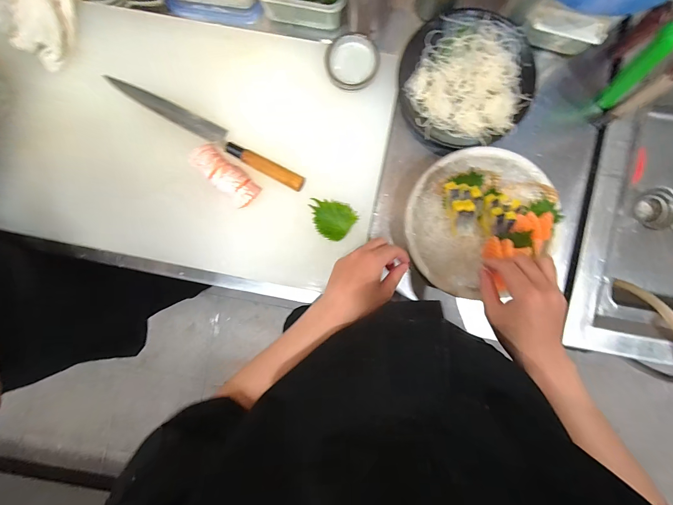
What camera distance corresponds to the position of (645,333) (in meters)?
0.506

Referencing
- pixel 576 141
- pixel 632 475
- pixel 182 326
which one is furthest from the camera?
pixel 182 326

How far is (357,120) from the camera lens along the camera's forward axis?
502 mm

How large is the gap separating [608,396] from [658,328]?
3.977ft

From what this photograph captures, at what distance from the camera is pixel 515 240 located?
436 mm

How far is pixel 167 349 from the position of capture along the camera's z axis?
1.362 meters

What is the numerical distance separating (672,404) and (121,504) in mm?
1968

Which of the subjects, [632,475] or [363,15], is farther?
[363,15]

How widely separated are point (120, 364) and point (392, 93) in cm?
164.3

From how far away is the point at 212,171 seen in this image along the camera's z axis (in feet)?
1.525

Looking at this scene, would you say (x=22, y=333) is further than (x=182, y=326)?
No

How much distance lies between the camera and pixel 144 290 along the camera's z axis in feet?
2.555

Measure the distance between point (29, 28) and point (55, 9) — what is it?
0.158 ft

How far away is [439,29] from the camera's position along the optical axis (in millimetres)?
480

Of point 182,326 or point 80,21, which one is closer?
point 80,21

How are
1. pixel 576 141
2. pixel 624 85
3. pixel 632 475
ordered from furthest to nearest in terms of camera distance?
pixel 576 141 > pixel 624 85 > pixel 632 475

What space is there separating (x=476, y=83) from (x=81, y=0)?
2.117 ft

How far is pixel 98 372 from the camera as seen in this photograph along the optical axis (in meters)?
1.379

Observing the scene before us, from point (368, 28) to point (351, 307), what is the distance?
0.445 metres

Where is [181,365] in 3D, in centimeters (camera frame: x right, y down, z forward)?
(-71.8, 52.3, 141.0)

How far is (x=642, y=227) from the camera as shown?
79.7cm

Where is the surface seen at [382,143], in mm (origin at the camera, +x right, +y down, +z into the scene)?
(75, -177, 497)

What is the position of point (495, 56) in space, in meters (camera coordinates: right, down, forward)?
(0.241, -0.297, 0.462)
